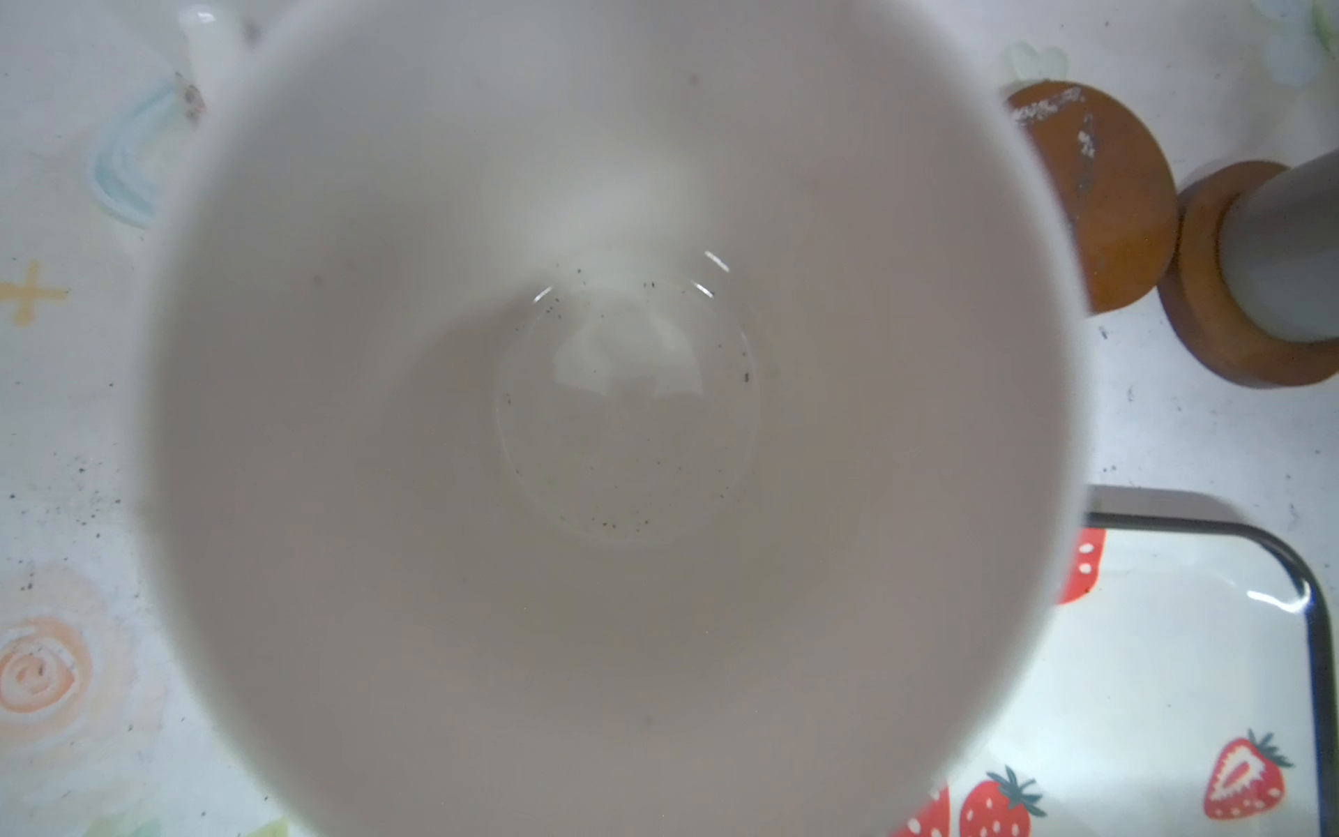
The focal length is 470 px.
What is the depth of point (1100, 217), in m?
0.226
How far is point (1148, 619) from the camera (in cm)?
21.4
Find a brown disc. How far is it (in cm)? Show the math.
Location: (1095, 144)
Opposite edges: (1066, 83), (1150, 289)
Apparent size = sqrt((1150 - 1066)^2 + (289 - 83)^2) = 222 px
Actual size: about 10.3 cm
Distance = focal length * actual size / apparent size = 470 * 10.3 / 222 = 21.8 cm
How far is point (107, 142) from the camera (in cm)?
19.2
